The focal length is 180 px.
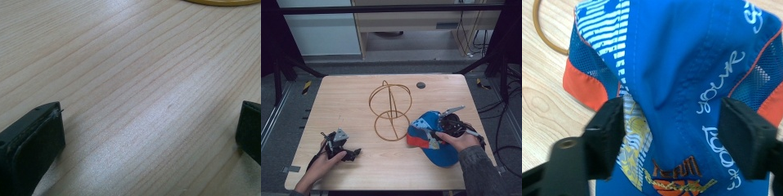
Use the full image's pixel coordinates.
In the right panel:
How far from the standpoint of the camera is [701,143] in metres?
0.101

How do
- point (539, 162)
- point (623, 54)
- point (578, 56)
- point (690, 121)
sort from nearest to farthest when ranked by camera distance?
1. point (623, 54)
2. point (690, 121)
3. point (578, 56)
4. point (539, 162)

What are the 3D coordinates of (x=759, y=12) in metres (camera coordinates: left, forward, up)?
(-0.059, 0.095, 0.047)

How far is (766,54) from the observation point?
0.111m

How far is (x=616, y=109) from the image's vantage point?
85 millimetres

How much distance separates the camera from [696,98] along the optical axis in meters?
0.107

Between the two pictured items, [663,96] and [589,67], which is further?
[589,67]

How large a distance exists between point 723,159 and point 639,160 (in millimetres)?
55

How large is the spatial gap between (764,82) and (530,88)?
235 millimetres

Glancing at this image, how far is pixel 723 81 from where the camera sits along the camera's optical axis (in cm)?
10.5

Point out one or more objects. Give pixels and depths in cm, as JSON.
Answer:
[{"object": "cap", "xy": [676, 61], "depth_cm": 8.8}]

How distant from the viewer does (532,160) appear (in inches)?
7.17

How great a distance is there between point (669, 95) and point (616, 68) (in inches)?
1.18

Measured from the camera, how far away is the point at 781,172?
0.197 ft

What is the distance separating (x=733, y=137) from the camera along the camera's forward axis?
0.262 ft

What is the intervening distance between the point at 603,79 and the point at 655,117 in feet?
0.257

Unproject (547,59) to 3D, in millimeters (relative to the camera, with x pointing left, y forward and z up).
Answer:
(126, 215, 47)

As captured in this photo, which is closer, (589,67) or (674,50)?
(674,50)
